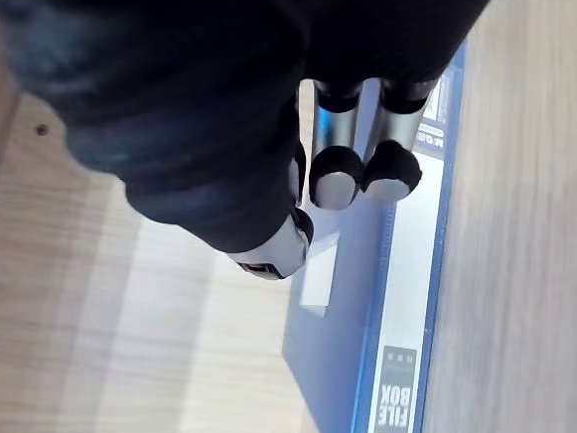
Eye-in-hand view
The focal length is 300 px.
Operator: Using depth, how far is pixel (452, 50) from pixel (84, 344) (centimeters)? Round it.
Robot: Around 40 centimeters, point to point.
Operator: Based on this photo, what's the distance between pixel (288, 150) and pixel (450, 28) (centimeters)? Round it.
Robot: About 4 centimeters apart.
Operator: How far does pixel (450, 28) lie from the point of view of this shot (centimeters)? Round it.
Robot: Somewhere near 7 centimeters.
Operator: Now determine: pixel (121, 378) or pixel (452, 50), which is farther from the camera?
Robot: Pixel (121, 378).
